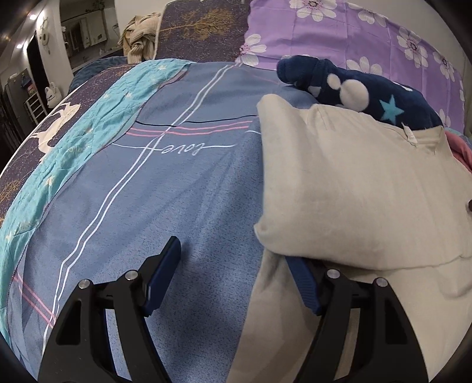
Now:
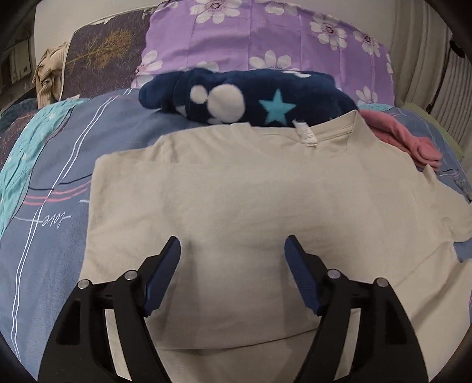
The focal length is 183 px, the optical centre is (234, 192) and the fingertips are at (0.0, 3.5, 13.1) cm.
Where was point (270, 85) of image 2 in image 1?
[387, 91]
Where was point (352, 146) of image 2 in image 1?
[437, 154]
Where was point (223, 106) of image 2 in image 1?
[352, 96]
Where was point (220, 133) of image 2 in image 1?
[355, 116]
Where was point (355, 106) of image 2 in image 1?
[441, 123]
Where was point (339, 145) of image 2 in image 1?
[430, 150]
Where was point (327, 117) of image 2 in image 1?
[423, 126]
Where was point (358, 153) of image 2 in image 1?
[441, 161]
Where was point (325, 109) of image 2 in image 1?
[422, 119]
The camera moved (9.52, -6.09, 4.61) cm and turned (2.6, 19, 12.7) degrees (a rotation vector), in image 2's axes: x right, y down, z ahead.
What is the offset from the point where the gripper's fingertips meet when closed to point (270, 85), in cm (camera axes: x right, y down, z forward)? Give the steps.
In image 1: (387, 91)
Lens distortion: too large to triangulate
Estimated depth ≈ 23.0 cm
Right of the camera ≈ 5.3 cm
Down from the camera ≈ -15.5 cm
From the fingertips = (right, down, depth) - fingertips = (5.3, -15.5, 23.0) - (0.0, 3.5, 13.1) = (5.3, -19.0, 9.9) cm
Between the fingers? no
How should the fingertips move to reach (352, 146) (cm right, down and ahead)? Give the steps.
In image 1: (437, 154)
Lens distortion: too large to triangulate
Estimated depth ≈ 21.5 cm
Right of the camera ≈ 16.9 cm
Down from the camera ≈ -6.6 cm
From the fingertips = (right, down, depth) - fingertips = (16.9, -6.6, 21.5) - (0.0, 3.5, 13.1) = (16.9, -10.1, 8.4) cm
Between the fingers? no
